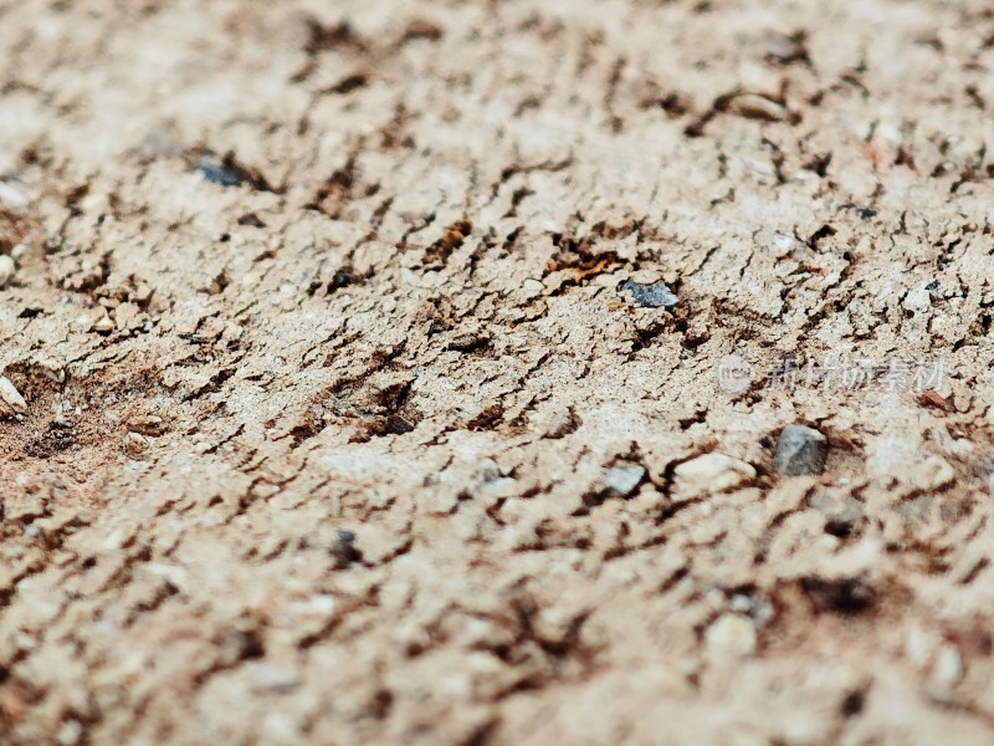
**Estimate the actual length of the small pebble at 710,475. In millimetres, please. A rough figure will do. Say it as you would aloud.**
twelve millimetres

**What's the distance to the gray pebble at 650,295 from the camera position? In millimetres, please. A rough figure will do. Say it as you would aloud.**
two hundred twenty millimetres

